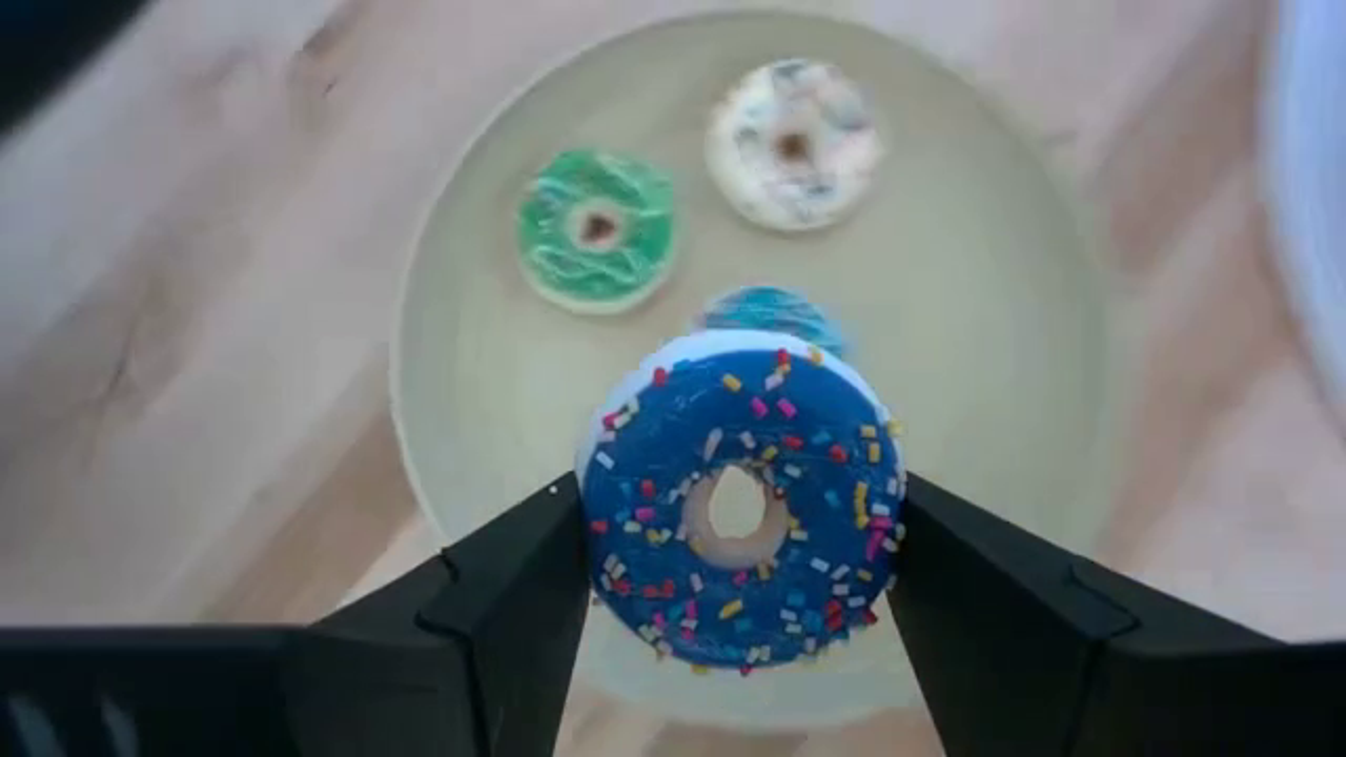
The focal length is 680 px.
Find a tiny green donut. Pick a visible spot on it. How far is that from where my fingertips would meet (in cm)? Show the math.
Where the fingertips would meet: pixel (741, 504), depth ≈ 11.0 cm
Tiny green donut: pixel (596, 213), depth ≈ 19.4 cm
Ahead = object depth - fingertip depth = 19.4 - 11.0 = 8.4 cm
Right of the fingertips ≈ -3.3 cm
Down from the fingertips ≈ -6.8 cm
Distance = sqrt(ahead^2 + right^2 + down^2) = sqrt(8.4^2 + (-3.3)^2 + (-6.8)^2) = 11.3 cm
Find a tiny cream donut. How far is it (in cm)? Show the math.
Position in the image: (791, 137)
Edge pixels: (734, 206), (853, 87)
Size in pixels = sqrt((853 - 734)^2 + (206 - 87)^2) = 168 px
Actual size ≈ 4.7 cm
Depth = focal length * actual size / size in pixels = 680 * 4.7 / 168 = 19.0 cm
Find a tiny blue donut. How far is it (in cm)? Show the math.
Position in the image: (741, 400)
Edge pixels: (722, 330), (767, 666)
Size in pixels = sqrt((767 - 722)^2 + (666 - 330)^2) = 339 px
Actual size ≈ 4.7 cm
Depth = focal length * actual size / size in pixels = 680 * 4.7 / 339 = 9.4 cm
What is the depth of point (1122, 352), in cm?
20.7
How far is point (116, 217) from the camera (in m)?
0.218
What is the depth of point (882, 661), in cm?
18.0
